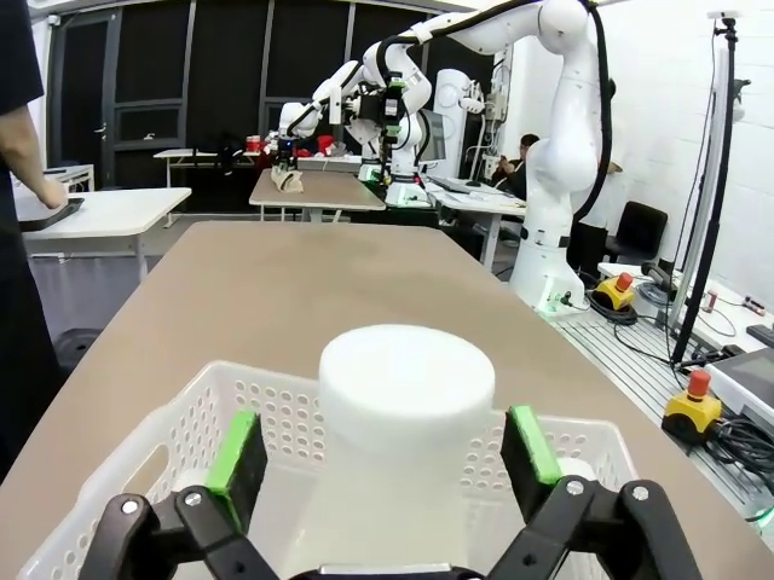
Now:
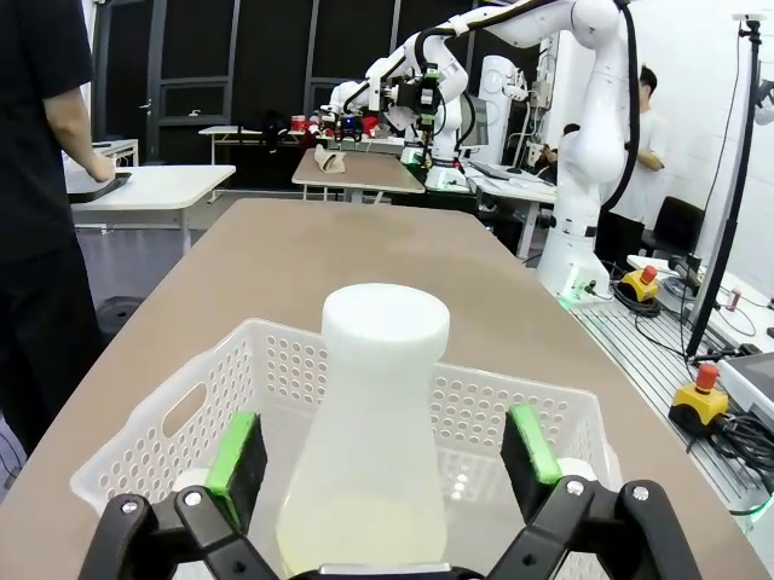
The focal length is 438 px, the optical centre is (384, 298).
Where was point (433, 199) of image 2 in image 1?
[394, 216]
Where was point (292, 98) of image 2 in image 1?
[246, 119]
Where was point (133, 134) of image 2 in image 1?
[88, 160]
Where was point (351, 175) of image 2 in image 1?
[309, 195]
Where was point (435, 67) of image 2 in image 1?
[400, 75]
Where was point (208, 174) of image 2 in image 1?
[163, 198]
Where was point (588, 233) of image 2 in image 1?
[561, 244]
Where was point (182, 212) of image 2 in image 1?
[136, 238]
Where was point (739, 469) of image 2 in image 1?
[738, 474]
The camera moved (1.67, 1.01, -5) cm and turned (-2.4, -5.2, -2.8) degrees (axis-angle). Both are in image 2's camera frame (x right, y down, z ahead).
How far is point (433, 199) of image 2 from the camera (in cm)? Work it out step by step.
Same point in image 1: (394, 216)
Lens distortion: small
With the camera's turn undone = (394, 216) rotated by (2.4, 5.2, 2.8) degrees = (439, 198)
Disparity in x = 439 − 433 = 6 px, too small to triangulate
Depth by eye ≈ 201.8 cm
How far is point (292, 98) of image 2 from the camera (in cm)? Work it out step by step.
Same point in image 1: (246, 119)
Lens distortion: too large to triangulate
Depth by eye ≈ 436.0 cm
